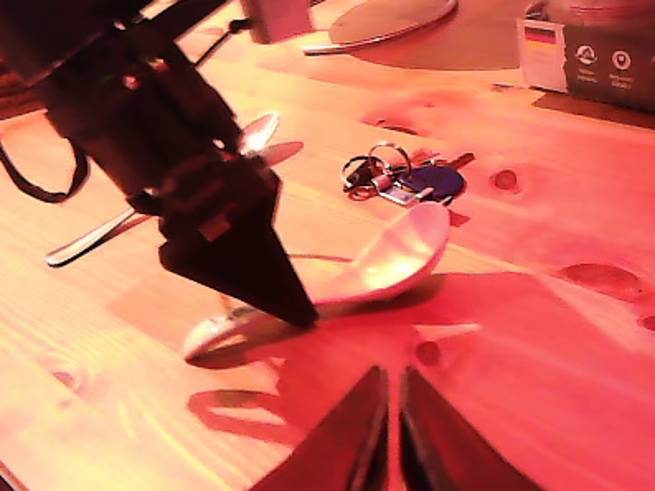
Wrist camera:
(1) Depth of the spoon seen at (372,272) from the viewer?
Solution: ~15 in
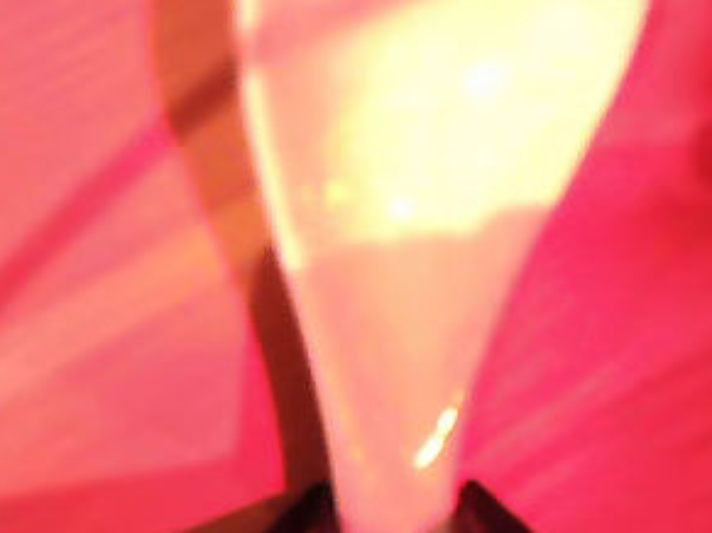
(2) Depth of the surface at (610,221) from the viewer?
Solution: ~6 in
